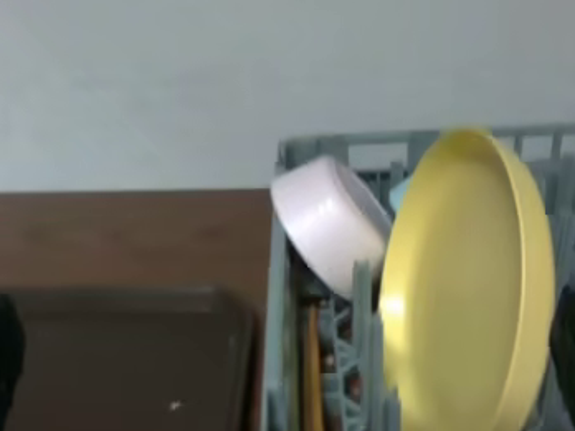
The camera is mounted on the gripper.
Question: Which side of the fingers is the pale yellow plate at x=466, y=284 on, and how far over? In centimetres, please. Roughly is fine. Say it as you would aloud.
Answer: Eleven centimetres to the right.

Question: In gripper-forward terms, how far away is the pale yellow plate from the tips? In centimetres, please. Roughly is fine. Say it as you would aloud.
Answer: Eighteen centimetres.

